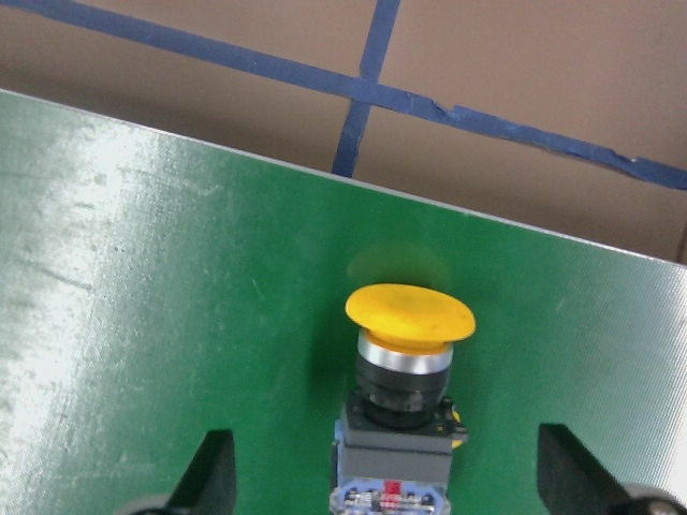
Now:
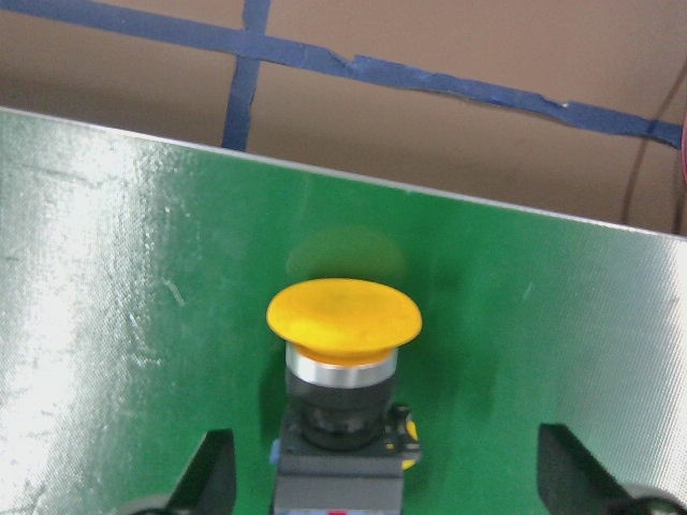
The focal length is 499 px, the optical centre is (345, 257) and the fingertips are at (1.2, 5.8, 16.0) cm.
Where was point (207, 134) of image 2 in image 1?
[319, 164]
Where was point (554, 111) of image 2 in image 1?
[623, 164]
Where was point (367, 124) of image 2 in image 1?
[460, 166]
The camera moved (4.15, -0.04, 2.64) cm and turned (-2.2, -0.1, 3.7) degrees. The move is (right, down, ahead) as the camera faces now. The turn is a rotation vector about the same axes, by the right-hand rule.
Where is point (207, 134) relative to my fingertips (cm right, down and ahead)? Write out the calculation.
In image 1: (319, 164)
Lens distortion: small
Without the rotation = (319, 164) rotated by (2.2, 0.1, -3.7) degrees = (313, 146)
Disparity in x = 313 - 207 = 106 px
Pixels from centre = 313 - 345 = -32 px
Depth = (focal length * move right - pixels from centre * move ahead) / disparity = (499 * 4.15 - (-32) * 2.64) / 106 = (2070.85 - (-84.48)) / 106 = 2155.33 / 106 = 20.3 cm
Right of the camera = (x - centre x) * depth / focal length = (207 - 345) * 20.3 / 499 = -5.6 cm
Down from the camera = (y - centre y) * depth / focal length = (134 - 257) * 20.3 / 499 = -5.0 cm
From the fingertips = (right, down, depth) - fingertips = (-5.6, -5.0, 20.3) - (1.2, 5.8, 16.0) = (-6.8, -10.8, 4.3) cm
Between the fingers? no
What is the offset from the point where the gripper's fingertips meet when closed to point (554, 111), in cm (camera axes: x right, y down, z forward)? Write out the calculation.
In image 1: (623, 164)
Lens distortion: small
Without the rotation = (623, 164) rotated by (2.2, 0.1, -3.7) degrees = (619, 126)
Disparity in x = 619 - 554 = 65 px
Pixels from centre = 619 - 345 = 274 px
Depth = (focal length * move right - pixels from centre * move ahead) / disparity = (499 * 4.15 - 274 * 2.64) / 65 = (2070.85 - 723.36) / 65 = 1347.49 / 65 = 20.7 cm
Right of the camera = (x - centre x) * depth / focal length = (554 - 345) * 20.7 / 499 = 8.7 cm
Down from the camera = (y - centre y) * depth / focal length = (111 - 257) * 20.7 / 499 = -6.1 cm
From the fingertips = (right, down, depth) - fingertips = (8.7, -6.1, 20.7) - (1.2, 5.8, 16.0) = (7.5, -11.9, 4.7) cm
Between the fingers? no
